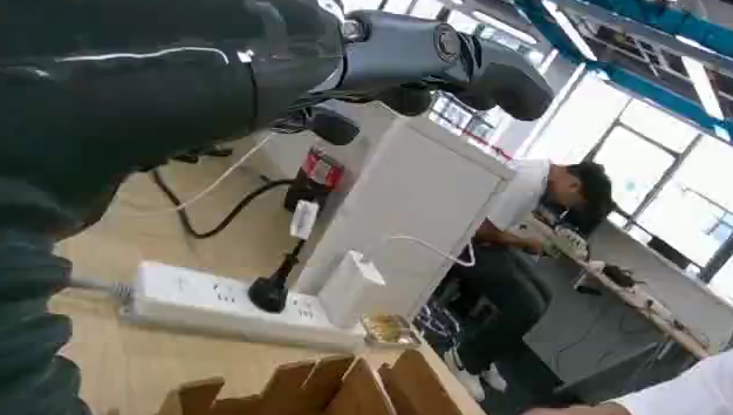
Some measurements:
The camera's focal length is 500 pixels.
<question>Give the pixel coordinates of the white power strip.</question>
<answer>224,301</answer>
